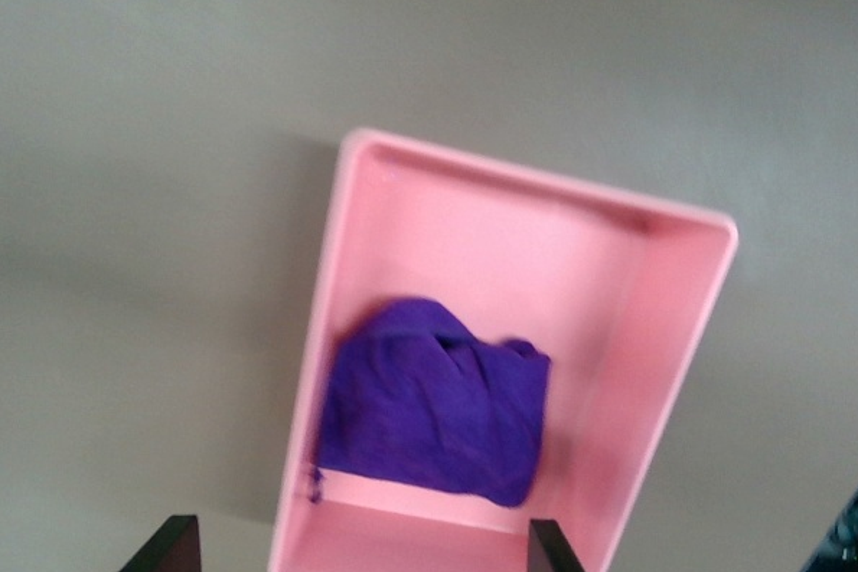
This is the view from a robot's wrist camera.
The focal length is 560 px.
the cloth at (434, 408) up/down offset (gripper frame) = 35 mm down
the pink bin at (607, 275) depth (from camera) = 438 mm
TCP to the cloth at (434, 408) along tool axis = 270 mm
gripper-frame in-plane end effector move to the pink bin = 171 mm right / 68 mm up
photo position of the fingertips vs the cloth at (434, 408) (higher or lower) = Lower
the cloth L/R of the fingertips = Right
